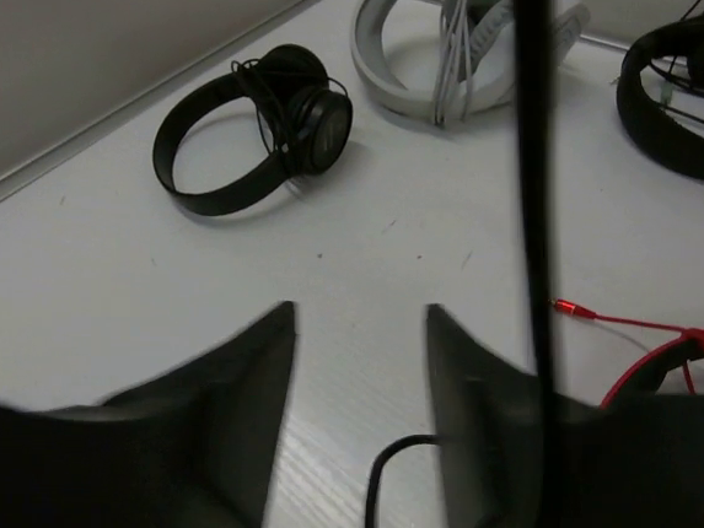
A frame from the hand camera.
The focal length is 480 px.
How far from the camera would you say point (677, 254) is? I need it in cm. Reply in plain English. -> From where the picture was taken, point (677, 254) is about 32 cm away.
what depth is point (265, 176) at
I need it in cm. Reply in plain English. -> As far as I can tell, point (265, 176) is 36 cm from the camera.
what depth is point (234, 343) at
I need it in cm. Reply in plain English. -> From where the picture was taken, point (234, 343) is about 11 cm away.
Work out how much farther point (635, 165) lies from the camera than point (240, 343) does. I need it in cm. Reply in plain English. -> The offset in depth of point (635, 165) relative to point (240, 343) is 26 cm.
